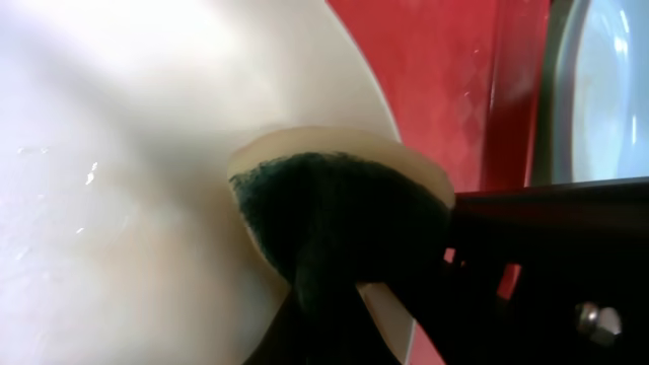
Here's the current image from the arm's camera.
Find the distance between the point at (487, 44) and the camera. [inches]
5.9 inches
Find the distance between the point at (102, 133) and the camera. [inches]
2.8 inches
Find the distance between the point at (562, 90) and the camera. [inches]
5.8 inches
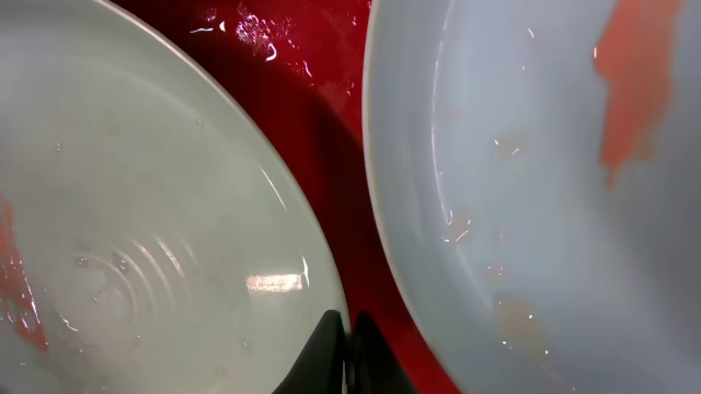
Find the distance between the point at (241, 357) and the camera. [inches]
4.5 inches
Find the distance between the point at (576, 268) and the camera. [inches]
3.4 inches
Find the distance between the point at (126, 117) and the camera. [inches]
4.0 inches
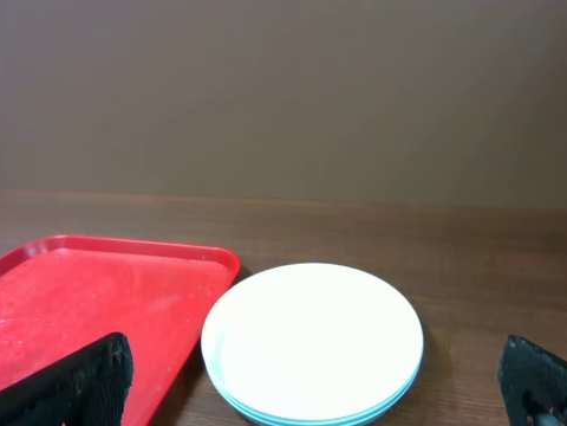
Find the distance between the point at (104, 165) and the camera. [inches]
27.3 inches
Find the distance between the point at (240, 153) and the camera. [inches]
24.7 inches
Find the distance between the point at (411, 28) and the camera. [inches]
19.5 inches
